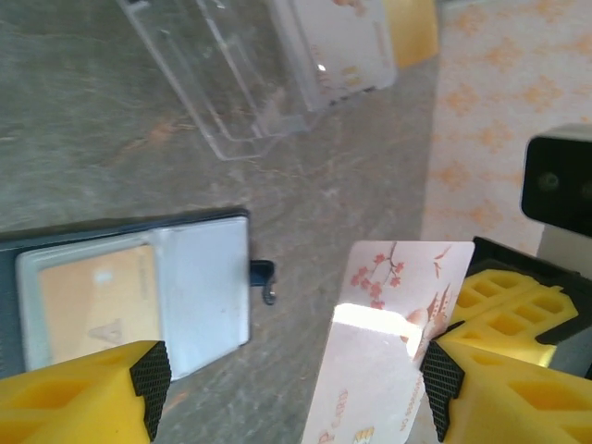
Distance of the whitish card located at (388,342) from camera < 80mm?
nope
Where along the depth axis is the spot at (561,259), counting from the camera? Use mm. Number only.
169
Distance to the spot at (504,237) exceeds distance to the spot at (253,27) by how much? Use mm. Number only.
376
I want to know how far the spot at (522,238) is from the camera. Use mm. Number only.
615
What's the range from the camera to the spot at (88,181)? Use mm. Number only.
175
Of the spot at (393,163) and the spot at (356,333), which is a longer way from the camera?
spot at (393,163)
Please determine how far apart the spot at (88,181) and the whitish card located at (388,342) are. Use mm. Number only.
154
